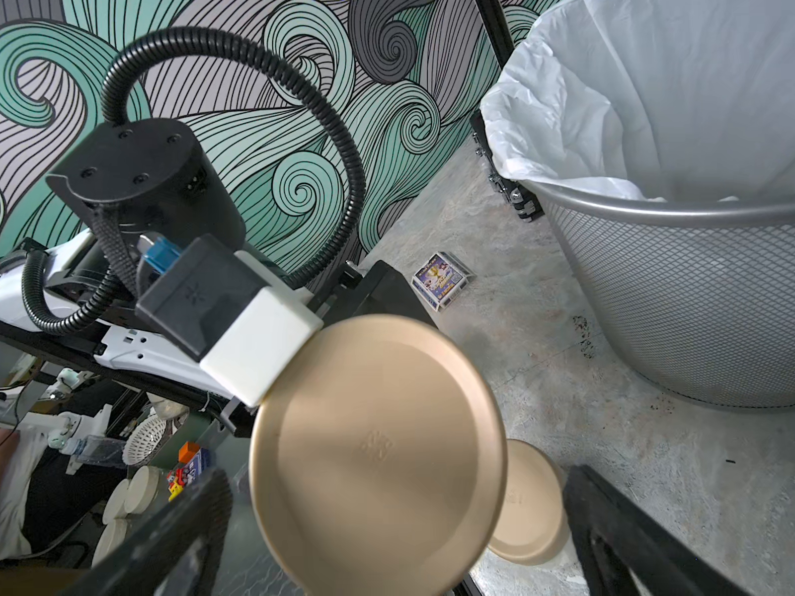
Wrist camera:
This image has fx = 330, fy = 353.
* **L/R of the tan lid at [530, 537] w.r.t. gripper:** right
* **up-down alignment to the tan lid at [530, 537], tool frame (millimeters; use signs: + is up):** -172
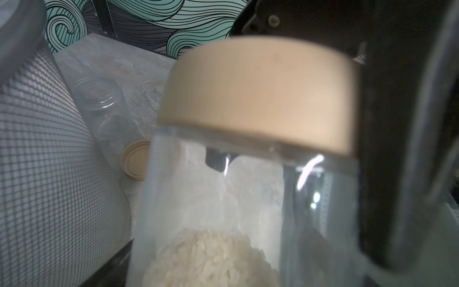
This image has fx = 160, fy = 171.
* **L/R of the lid at [134, 156] w.r.t. gripper:** left
